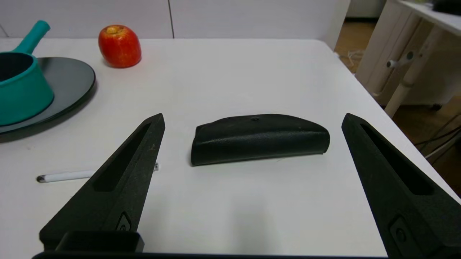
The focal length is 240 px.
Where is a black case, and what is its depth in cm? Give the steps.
Location: (259, 138)
Edges: (192, 143), (327, 130)
Span in the image = √((327 − 192)² + (143 − 130)²) = 136 px
True span ≈ 17.2 cm
Distance from the camera = focal length × true span ÷ span in the image = 240 × 17.2 ÷ 136 = 30.4 cm
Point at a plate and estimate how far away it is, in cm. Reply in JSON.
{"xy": [70, 77], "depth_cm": 42.0}
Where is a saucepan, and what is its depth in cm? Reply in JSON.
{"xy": [20, 89], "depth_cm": 31.8}
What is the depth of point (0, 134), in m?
0.301
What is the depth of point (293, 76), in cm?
47.7
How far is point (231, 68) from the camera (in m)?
0.492
